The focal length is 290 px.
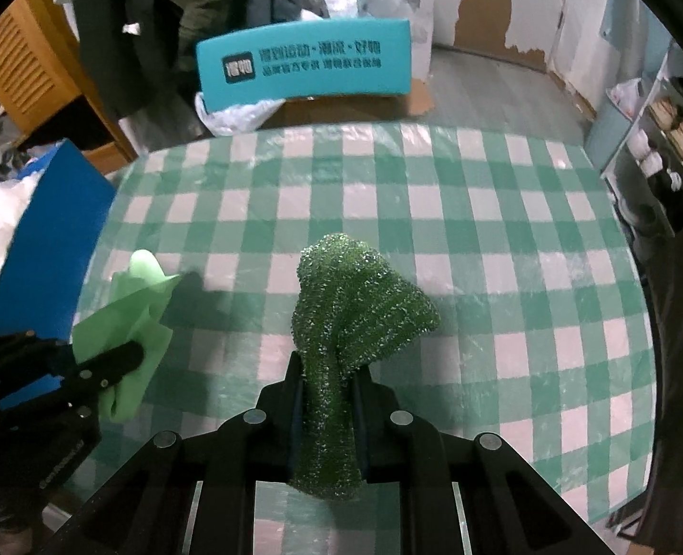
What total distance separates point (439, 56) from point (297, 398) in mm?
1562

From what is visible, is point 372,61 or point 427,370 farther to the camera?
point 372,61

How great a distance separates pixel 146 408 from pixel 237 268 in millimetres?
147

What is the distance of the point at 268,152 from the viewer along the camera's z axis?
276 mm

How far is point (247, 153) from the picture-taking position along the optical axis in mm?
277

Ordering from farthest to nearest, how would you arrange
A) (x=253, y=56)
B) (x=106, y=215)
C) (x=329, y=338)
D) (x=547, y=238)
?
(x=253, y=56) > (x=106, y=215) > (x=547, y=238) > (x=329, y=338)

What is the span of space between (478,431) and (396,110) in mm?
514

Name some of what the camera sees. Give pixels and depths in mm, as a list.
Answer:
- checked tabletop [506,275]: 223 mm
- dark green scrubber [353,304]: 117 mm

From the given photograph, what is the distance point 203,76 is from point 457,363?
533 mm

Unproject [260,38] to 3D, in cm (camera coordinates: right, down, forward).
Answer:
(-11.7, -36.9, 33.0)

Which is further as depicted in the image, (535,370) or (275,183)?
(275,183)

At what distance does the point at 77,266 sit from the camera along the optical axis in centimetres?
22.7

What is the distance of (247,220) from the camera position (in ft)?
0.845

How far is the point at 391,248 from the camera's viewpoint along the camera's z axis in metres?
0.241

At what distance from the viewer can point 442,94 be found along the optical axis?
35.87 inches

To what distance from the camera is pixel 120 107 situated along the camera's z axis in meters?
0.407

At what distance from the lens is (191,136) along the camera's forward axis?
718mm

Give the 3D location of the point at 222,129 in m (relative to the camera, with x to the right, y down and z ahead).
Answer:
(-0.200, -0.256, 0.431)
